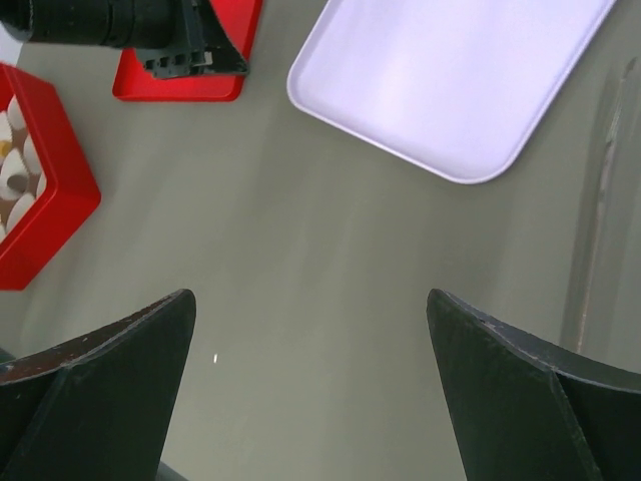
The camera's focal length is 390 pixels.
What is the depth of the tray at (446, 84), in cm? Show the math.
Real size ≈ 22.4 cm
Edge pixels: (288, 91), (557, 91)
Size in pixels = 557 - 288 = 269 px
Distance = focal length · real size / size in pixels = 390 · 22.4 / 269 = 32.5 cm
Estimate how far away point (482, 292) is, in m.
0.29
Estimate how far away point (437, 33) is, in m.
0.33
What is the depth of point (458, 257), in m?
0.30
